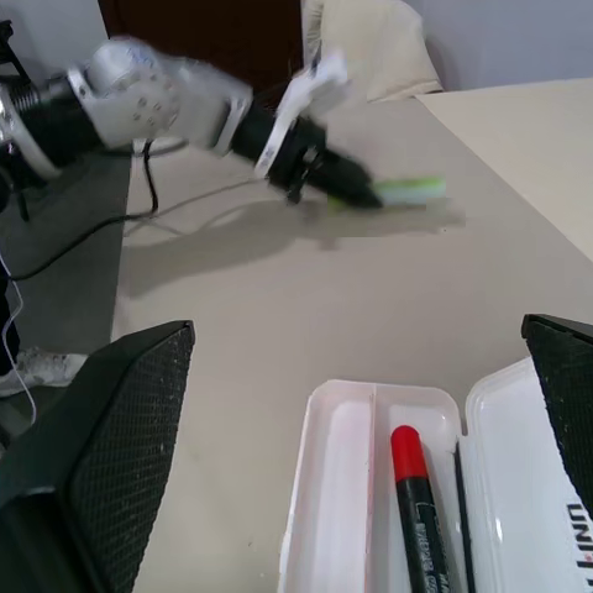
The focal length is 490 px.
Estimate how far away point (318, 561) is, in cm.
22.5
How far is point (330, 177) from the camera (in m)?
0.399
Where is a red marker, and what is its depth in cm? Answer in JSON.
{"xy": [428, 562], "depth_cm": 20.8}
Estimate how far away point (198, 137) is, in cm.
36.0
